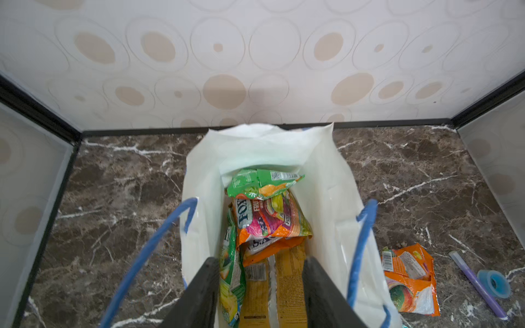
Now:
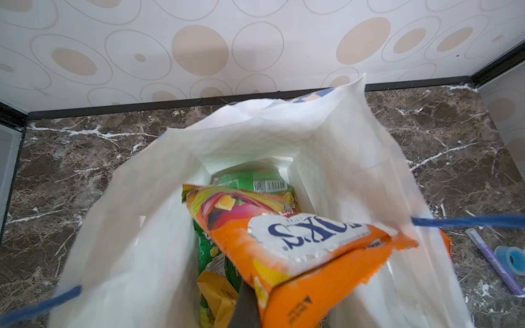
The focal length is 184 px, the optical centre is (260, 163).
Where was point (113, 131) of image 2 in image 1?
[148, 148]
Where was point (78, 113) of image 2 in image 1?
[121, 133]
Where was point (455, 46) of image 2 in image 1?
[430, 95]
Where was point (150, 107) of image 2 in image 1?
[179, 132]
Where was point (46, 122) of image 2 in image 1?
[96, 139]
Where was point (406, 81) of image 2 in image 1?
[393, 120]
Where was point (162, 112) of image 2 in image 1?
[188, 135]
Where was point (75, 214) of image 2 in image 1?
[110, 214]
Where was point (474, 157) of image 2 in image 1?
[454, 187]
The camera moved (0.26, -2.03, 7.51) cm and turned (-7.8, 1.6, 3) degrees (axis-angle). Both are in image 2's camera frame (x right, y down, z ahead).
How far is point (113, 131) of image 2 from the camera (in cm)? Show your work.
In image 1: (148, 148)
Lens distortion: small
Without the rotation = (148, 148) rotated by (7.8, -1.6, -3) degrees = (137, 128)
Parallax in x = 137 − 113 = 24 px
Pixels from centre = 137 − 260 = -123 px
Depth = (focal length × move right − pixels from centre × move ahead) ÷ parallax = (184 × 0.26 − (-123) × 7.51) ÷ 24 = (47.84 − (-923.73)) ÷ 24 = 971.57 ÷ 24 = 40.5 cm
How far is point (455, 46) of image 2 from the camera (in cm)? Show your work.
In image 1: (430, 95)
Lens distortion: small, but non-square pixels can throw off triangulation
Estimated depth ≈ 43.0 cm
